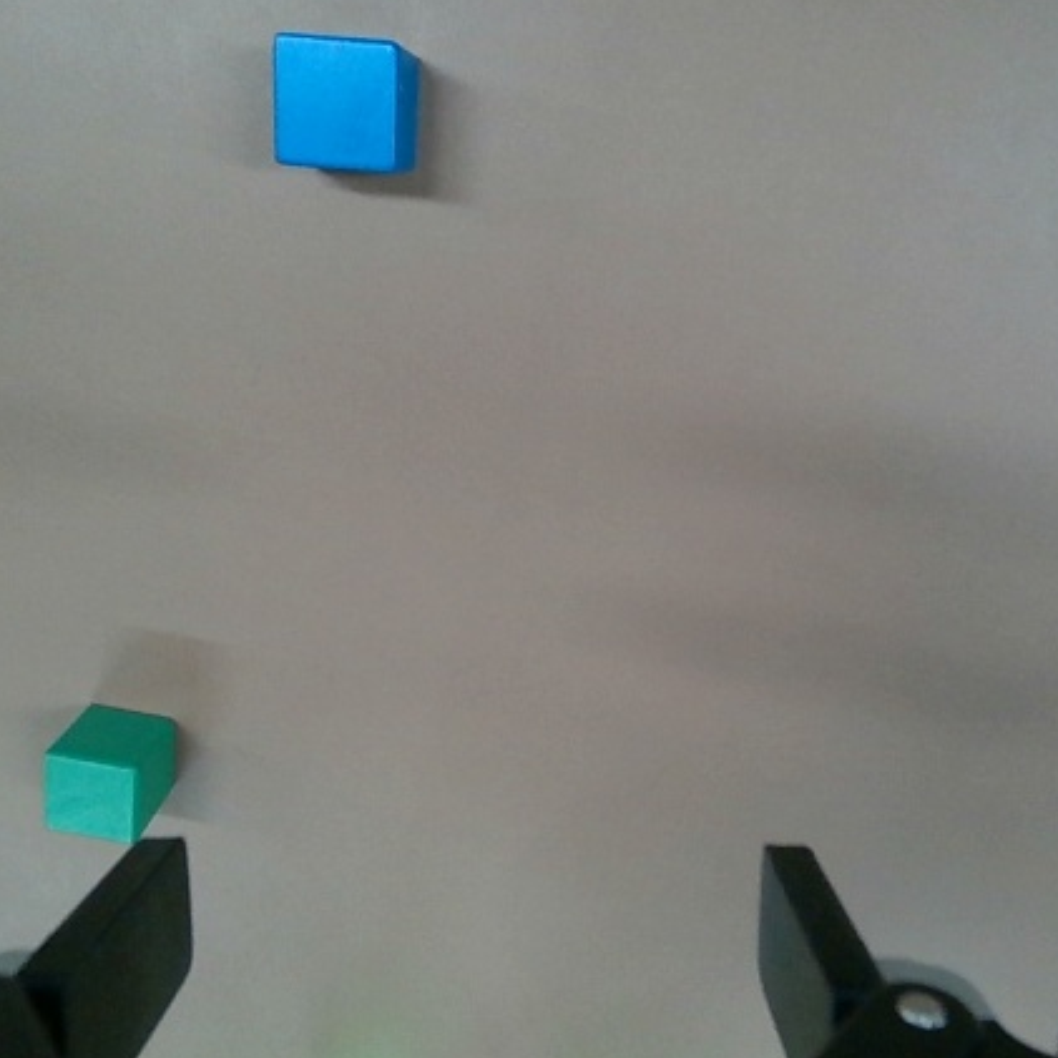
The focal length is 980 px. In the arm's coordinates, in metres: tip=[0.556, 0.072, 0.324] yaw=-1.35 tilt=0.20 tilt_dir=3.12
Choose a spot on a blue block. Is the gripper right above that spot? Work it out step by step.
Blue block: at (345, 89)
Where the gripper would land: (552, 428)
Gap right in the image ~ -0.078 m
Gap up in the image ~ 0.149 m
Image right, in the arm's axes = (cos(yaw), sin(yaw)) = (cos(-1.35), sin(-1.35)) = (0.219, -0.976)
Image up, in the arm's axes = (-sin(yaw), cos(yaw)) = (0.976, 0.219)
Move = gap right * image right + gap up * image up = -0.078 * (0.219, -0.976) + 0.149 * (0.976, 0.219) = (0.128, 0.109) m
Target = tip + move = (0.556, 0.072) + (0.128, 0.109) = (0.684, 0.181) m
Distance to move = sqrt(0.128**2 + 0.109**2) = 0.168 m
Lined up (within 0.02 m)? 0.168 >= 0.02, so no
